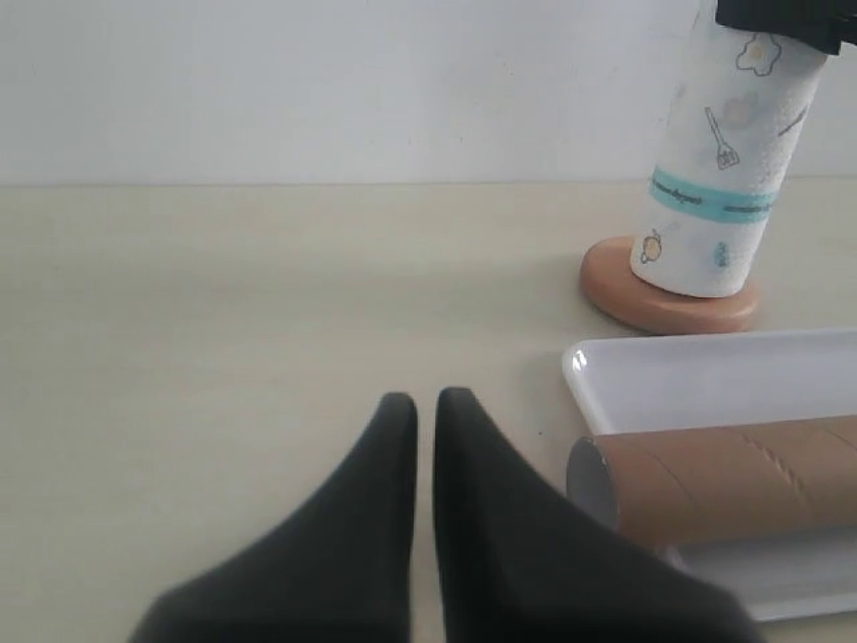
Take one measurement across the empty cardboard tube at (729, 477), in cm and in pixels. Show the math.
True span ~ 4.9 cm
Edges: (725, 428), (734, 539)
Span in pixels = sqrt((734 - 725)**2 + (539 - 428)**2) = 111 px
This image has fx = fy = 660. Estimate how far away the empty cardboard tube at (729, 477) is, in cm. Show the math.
Depth = focal length * true span / span in pixels = 660 * 4.9 / 111 = 29.1 cm
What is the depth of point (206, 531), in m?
0.317
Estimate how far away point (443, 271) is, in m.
0.537
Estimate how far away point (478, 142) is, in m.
0.668
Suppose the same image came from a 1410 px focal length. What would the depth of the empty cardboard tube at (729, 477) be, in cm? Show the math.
Depth = focal length * true span / span in pixels = 1410 * 4.9 / 111 = 62.2 cm
